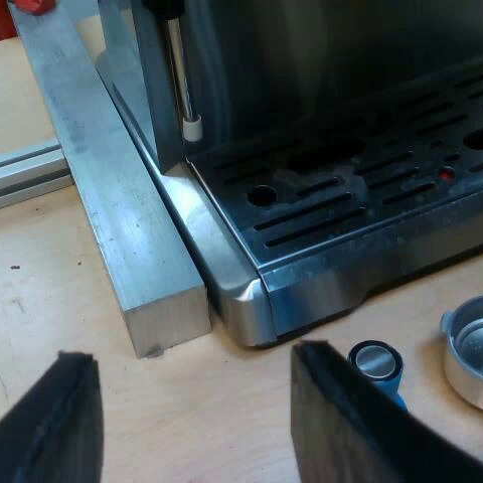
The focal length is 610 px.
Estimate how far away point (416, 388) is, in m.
0.355
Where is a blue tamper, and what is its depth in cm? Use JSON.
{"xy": [377, 362], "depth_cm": 29.2}
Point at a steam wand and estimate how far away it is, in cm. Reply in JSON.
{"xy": [181, 81], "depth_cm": 37.4}
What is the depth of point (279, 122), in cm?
43.2
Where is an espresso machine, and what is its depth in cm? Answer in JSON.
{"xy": [304, 70], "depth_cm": 41.1}
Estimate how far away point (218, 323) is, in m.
0.397
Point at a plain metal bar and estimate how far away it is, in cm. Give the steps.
Pixel: (115, 201)
Edges: (75, 181), (140, 157)
Apparent size = sqrt((140 - 75)**2 + (181 - 157)**2) = 69 px
Physical size ~ 5.0 cm
Distance = focal length * physical size / apparent size = 610 * 5.0 / 69 = 44.2 cm
